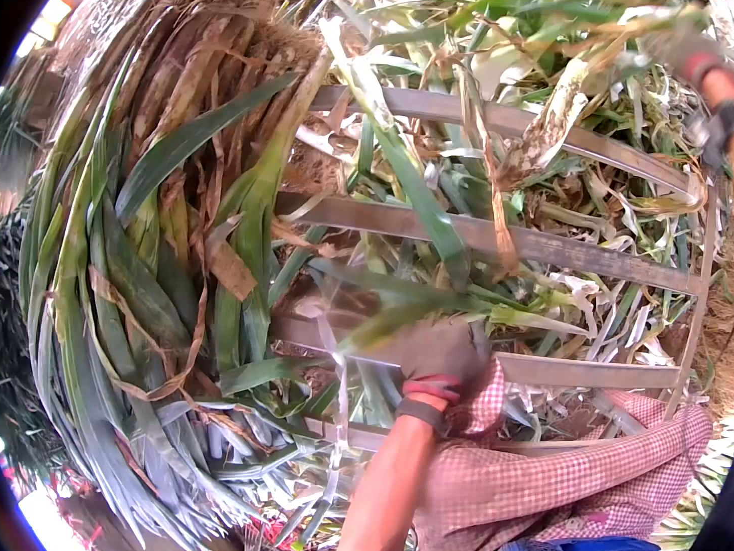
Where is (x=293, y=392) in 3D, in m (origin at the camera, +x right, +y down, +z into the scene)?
(-0.097, 0.143, 0.358)

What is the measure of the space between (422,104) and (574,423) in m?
0.838

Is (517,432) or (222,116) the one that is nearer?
(222,116)

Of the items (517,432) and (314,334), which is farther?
(517,432)

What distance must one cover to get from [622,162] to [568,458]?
1.413 ft

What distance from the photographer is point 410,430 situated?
31.4 cm

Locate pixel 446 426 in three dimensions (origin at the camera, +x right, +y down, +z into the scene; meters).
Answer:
(0.086, 0.179, 0.324)

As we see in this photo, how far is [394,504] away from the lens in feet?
0.795

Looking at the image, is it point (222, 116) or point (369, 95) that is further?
point (369, 95)

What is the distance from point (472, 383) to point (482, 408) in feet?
0.119

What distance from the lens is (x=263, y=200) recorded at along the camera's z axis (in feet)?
1.103

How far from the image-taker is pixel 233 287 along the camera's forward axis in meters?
0.304

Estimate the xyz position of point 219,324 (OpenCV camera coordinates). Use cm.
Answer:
(-16.1, 5.0, 30.1)

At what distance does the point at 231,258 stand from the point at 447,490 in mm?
340

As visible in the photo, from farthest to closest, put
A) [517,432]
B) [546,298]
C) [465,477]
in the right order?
[517,432] → [546,298] → [465,477]

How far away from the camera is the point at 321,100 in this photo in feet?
1.286

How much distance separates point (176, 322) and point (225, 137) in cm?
21.6

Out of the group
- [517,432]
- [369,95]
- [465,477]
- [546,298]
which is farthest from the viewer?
[517,432]

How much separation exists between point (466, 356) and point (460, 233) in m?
0.153

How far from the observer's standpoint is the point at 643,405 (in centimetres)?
41.6

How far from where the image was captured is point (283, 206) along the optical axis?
40.1 cm

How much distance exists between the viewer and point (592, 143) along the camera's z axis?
12.64 inches

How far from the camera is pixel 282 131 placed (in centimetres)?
34.6
